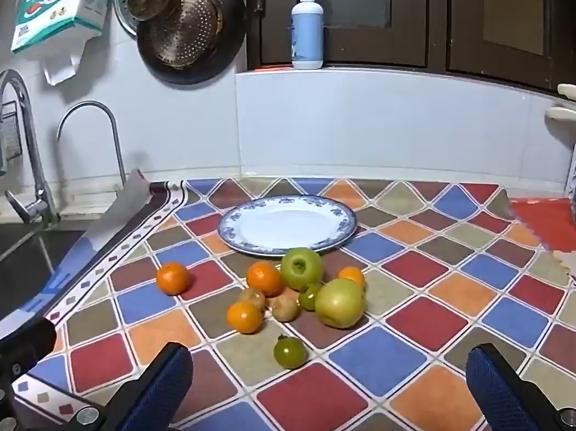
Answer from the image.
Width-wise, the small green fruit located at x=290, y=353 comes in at 3.1 cm.
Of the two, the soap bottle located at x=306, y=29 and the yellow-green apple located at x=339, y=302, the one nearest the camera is the yellow-green apple.
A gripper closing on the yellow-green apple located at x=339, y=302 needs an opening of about 5.1 cm.
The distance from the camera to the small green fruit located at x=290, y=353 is 28.1 cm.
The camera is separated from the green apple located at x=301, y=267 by 37.4 cm.
